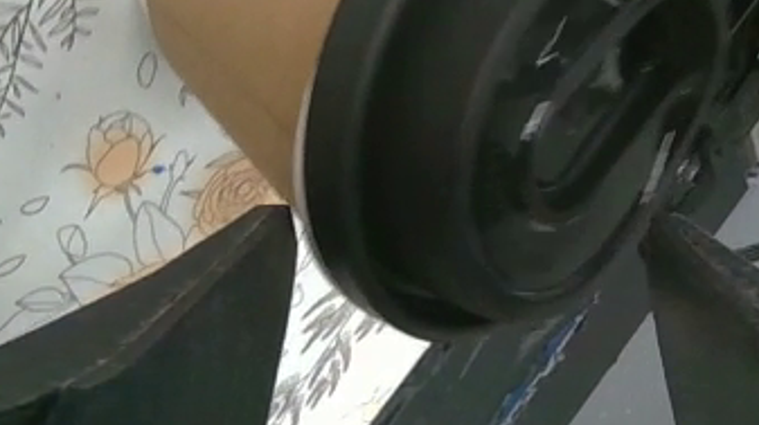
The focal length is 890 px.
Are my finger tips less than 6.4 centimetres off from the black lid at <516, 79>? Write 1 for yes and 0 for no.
1
